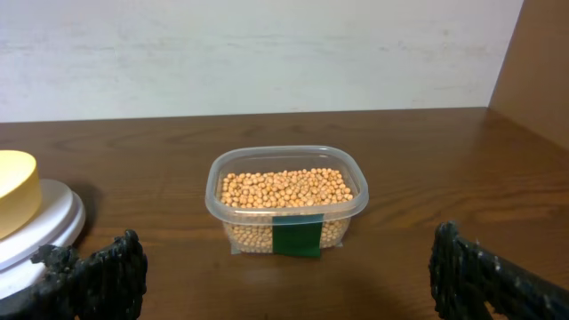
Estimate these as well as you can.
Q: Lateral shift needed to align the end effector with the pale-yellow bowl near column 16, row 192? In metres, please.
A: For the pale-yellow bowl near column 16, row 192: 0.243 metres left.
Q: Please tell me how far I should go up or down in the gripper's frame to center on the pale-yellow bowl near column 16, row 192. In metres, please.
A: Shift 0.065 metres down.
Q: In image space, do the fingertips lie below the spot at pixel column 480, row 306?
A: No.
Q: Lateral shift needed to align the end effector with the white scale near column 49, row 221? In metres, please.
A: For the white scale near column 49, row 221: 0.236 metres left.
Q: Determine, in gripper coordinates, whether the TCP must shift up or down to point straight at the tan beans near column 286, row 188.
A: Move the gripper down.
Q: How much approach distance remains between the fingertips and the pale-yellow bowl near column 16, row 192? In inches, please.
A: Estimated 5.9 inches.
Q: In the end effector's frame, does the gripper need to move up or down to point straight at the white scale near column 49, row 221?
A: Go down.
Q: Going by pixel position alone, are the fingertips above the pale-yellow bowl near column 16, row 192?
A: No.
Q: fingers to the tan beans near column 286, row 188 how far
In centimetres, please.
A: 20.9 centimetres in a straight line.
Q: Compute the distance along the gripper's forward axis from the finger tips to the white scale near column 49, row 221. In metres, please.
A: Looks like 0.163 metres.
